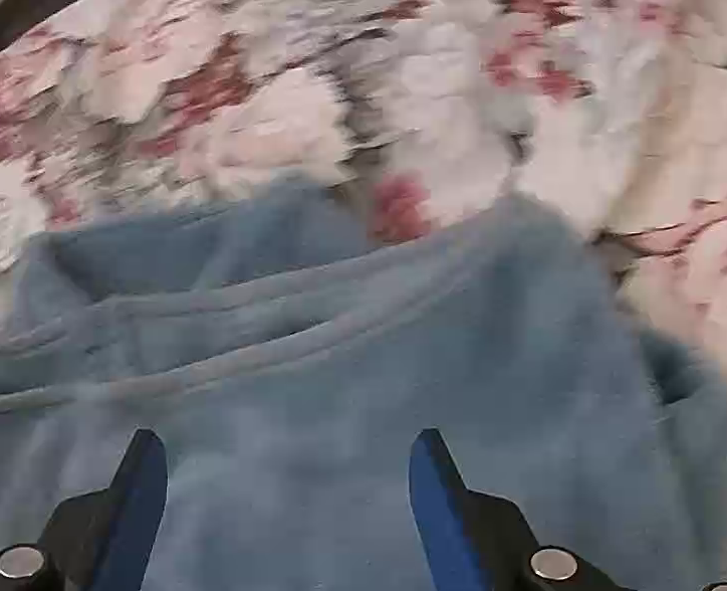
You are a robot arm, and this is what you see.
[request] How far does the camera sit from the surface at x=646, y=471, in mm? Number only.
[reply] 139
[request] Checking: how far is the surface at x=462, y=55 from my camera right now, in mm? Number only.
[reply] 219
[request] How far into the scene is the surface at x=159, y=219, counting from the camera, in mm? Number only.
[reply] 243
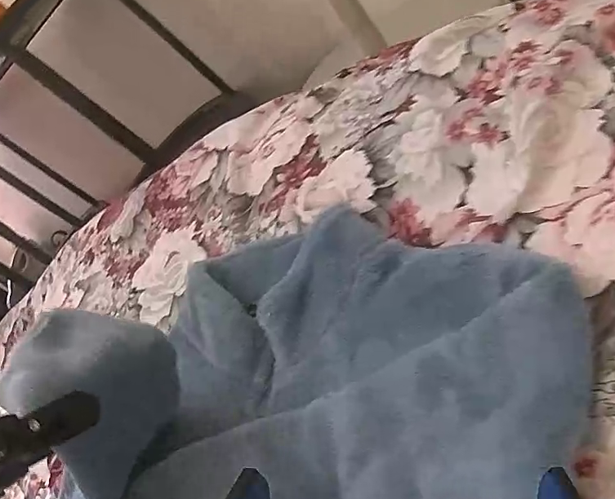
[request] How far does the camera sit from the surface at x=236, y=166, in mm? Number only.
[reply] 451
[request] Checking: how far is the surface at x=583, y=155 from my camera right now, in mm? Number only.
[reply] 242
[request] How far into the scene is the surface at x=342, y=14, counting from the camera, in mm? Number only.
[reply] 612
